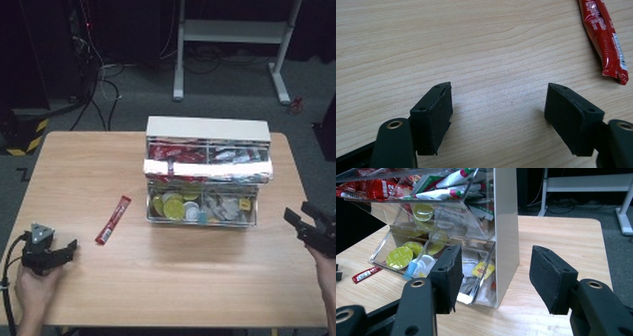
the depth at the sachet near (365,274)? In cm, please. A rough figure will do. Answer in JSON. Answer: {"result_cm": 41}
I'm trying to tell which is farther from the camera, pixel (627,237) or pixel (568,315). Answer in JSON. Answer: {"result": "pixel (627,237)"}
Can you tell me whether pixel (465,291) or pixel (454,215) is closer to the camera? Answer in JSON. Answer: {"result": "pixel (454,215)"}
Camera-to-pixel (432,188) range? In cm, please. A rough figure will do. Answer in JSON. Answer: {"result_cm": 21}
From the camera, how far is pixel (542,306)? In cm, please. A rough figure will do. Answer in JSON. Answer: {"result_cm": 26}
